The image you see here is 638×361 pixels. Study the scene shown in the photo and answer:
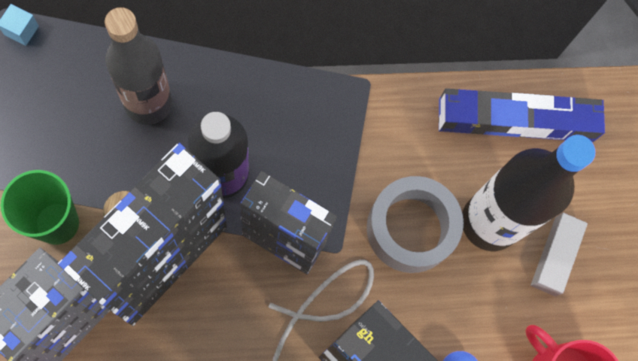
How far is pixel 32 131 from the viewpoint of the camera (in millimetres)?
1055

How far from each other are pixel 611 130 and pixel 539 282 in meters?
0.238

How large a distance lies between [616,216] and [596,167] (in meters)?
0.068

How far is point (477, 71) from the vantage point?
112.1 cm

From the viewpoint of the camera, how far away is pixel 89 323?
971mm

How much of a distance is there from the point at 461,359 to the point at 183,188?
0.387 m

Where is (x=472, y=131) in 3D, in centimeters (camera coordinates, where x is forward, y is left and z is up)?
(108.8, -19.4, 6.2)

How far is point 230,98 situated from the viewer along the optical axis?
3.557 feet

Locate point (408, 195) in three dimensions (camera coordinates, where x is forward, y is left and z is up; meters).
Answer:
(1.052, -0.109, -0.019)

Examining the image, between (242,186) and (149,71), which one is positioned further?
(242,186)

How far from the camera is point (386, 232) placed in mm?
1007

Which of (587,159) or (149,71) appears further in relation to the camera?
(149,71)

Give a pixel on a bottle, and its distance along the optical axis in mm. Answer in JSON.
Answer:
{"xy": [525, 194], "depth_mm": 863}

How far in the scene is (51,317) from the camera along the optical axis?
0.832 m

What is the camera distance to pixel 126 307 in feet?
2.941

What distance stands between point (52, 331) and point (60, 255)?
17.6 cm

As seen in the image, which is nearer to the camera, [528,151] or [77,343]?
[528,151]

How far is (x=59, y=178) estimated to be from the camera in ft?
3.075
